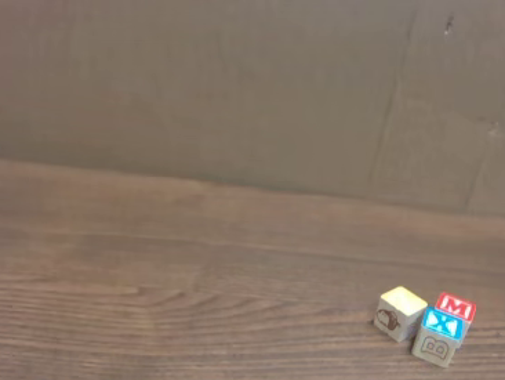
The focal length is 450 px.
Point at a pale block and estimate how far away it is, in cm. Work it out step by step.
Position in the image: (402, 304)
Opposite edges: (386, 333), (412, 293)
Size in pixels = sqrt((412 - 386)^2 + (333 - 293)^2) = 48 px
Physical size ≈ 3.9 cm
Depth = focal length * physical size / size in pixels = 450 * 3.9 / 48 = 36.6 cm
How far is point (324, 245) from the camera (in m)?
0.50
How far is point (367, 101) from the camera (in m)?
0.57
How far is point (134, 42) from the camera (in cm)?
53.6
